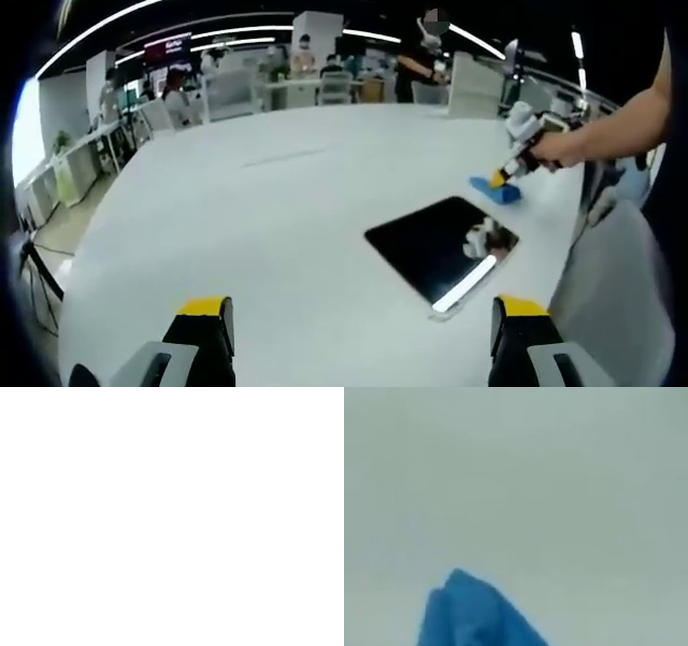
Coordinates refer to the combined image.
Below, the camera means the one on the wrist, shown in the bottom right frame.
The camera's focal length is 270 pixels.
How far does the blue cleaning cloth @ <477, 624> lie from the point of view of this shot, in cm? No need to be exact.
Roughly 11 centimeters from the viewpoint.
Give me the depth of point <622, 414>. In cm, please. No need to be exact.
Somewhere near 23 centimeters.
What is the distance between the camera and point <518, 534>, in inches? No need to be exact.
I'd estimate 6 inches.
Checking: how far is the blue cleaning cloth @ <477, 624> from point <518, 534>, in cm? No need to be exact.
They're about 6 centimeters apart.
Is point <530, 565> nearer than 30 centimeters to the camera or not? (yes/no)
yes
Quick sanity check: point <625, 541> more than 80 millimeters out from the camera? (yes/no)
yes
